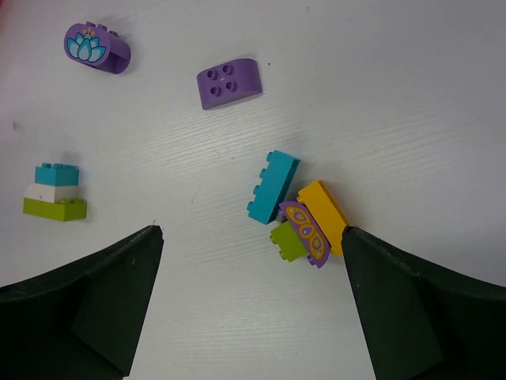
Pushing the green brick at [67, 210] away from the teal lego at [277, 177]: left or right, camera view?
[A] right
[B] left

B

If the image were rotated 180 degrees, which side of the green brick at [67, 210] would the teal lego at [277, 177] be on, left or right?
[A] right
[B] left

B

